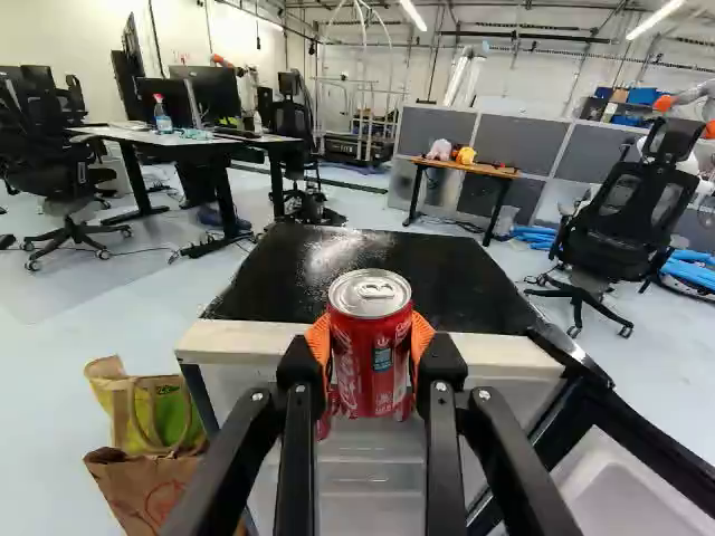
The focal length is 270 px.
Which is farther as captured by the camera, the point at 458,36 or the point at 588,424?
the point at 458,36

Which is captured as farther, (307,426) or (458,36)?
(458,36)

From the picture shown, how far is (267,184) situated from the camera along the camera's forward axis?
4033 mm

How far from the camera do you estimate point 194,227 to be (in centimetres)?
247.2

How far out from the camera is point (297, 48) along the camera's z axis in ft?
22.287

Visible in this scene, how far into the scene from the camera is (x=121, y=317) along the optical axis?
1404mm

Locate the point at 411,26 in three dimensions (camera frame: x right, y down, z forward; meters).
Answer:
(0.964, -5.763, 5.951)

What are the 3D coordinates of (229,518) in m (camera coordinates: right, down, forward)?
(-0.049, 0.083, 0.091)

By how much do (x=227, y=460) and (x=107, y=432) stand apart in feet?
4.239

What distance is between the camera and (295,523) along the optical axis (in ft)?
0.257

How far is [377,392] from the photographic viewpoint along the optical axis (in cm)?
19.4

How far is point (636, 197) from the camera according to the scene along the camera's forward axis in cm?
132.2

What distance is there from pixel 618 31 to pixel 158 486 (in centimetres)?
911.8

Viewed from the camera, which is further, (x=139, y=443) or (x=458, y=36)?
(x=458, y=36)

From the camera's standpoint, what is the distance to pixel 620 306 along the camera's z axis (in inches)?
78.90

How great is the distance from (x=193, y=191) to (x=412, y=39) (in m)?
6.245

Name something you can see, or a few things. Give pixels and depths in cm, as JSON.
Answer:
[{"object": "red drink can", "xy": [372, 364], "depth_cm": 17.8}, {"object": "fridge", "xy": [335, 262], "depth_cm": 47.1}]

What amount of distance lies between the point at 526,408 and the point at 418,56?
7.952 m
